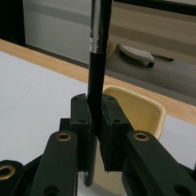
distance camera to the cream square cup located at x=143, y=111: 236 mm
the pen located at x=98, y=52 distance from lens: 81 mm
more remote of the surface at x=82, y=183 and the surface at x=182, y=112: the surface at x=182, y=112
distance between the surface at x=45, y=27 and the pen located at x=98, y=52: 1735 mm
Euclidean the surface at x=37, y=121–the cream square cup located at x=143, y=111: 186 mm
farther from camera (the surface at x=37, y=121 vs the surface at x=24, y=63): the surface at x=24, y=63
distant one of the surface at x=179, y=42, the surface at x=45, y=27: the surface at x=45, y=27
